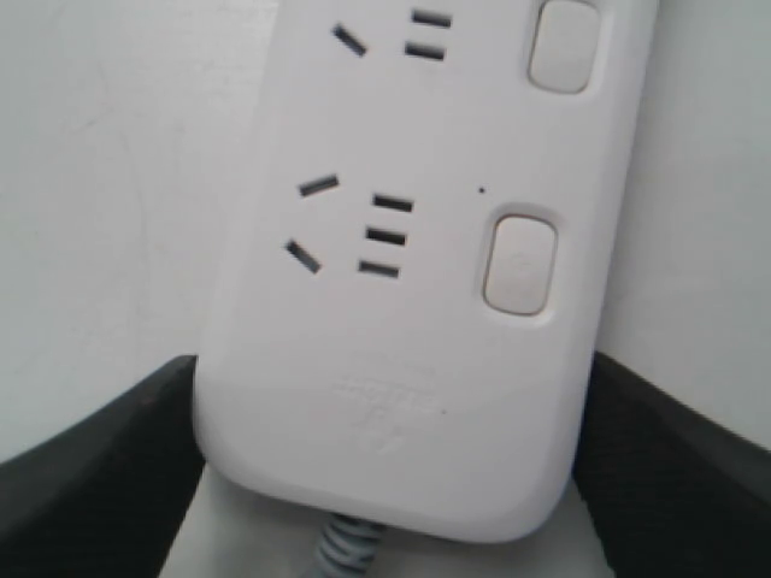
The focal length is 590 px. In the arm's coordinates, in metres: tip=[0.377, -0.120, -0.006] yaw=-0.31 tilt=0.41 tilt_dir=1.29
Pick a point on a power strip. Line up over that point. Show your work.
Power strip: pixel (398, 361)
Where the gripper would land: (391, 420)
Gap right in the image ≈ 0.001 m
Gap up in the image ≈ 0.013 m
Image right, in the arm's axes = (cos(yaw), sin(yaw)) = (cos(-0.31), sin(-0.31)) = (0.952, -0.305)
Image up, in the arm's axes = (-sin(yaw), cos(yaw)) = (0.305, 0.952)
Move = gap right × image right + gap up × image up = 0.001 × (0.952, -0.305) + 0.013 × (0.305, 0.952) = (0.005, 0.012) m
Goal = tip + move = (0.377, -0.120) + (0.005, 0.012) = (0.382, -0.108) m
Distance to move = √(0.005² + 0.012²) = 0.013 m
Already lined up (within 0.02 m)? 0.013 < 0.02, so yes
